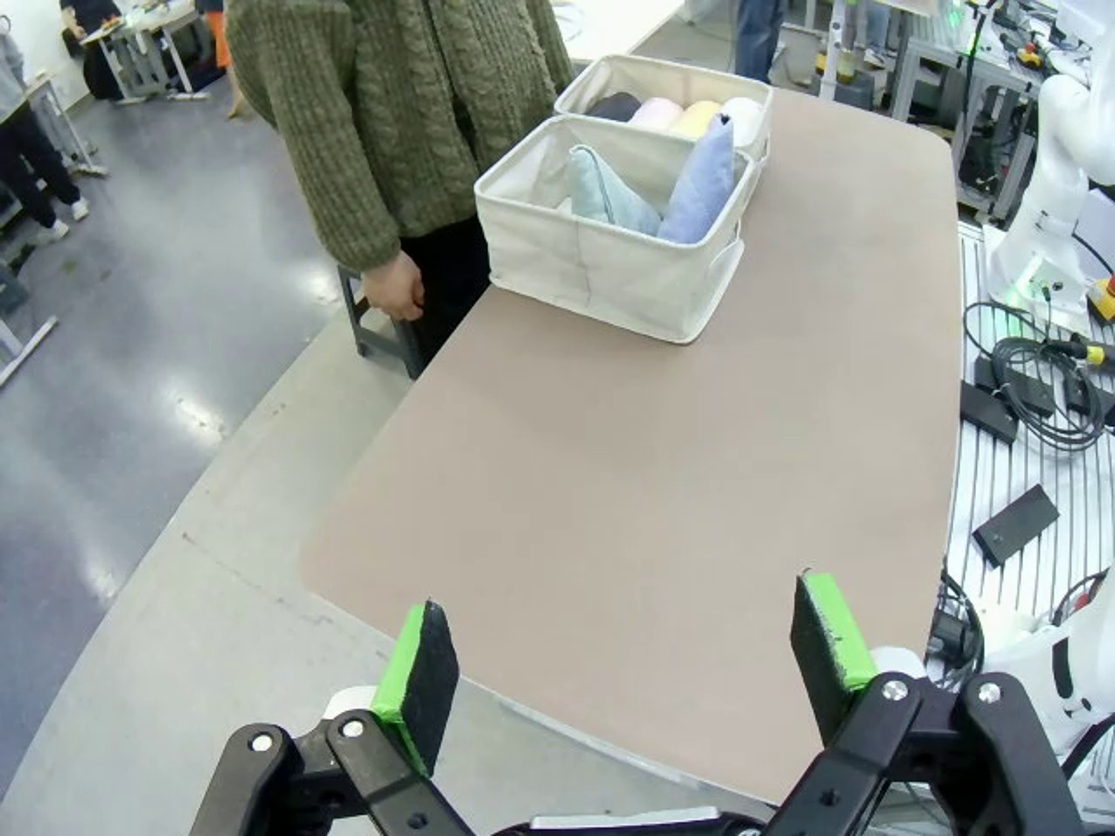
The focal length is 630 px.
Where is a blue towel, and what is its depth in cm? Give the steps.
Pixel: (706, 182)
Opposite edges: (681, 171), (730, 196)
Apparent size = √((730 - 681)² + (196 - 171)²) = 55 px
Actual size ≈ 6.1 cm
Distance from the camera = focal length · actual size / apparent size = 630 · 6.1 / 55 = 69.9 cm
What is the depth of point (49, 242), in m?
2.712
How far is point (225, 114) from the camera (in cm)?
336.7
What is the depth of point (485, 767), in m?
1.205
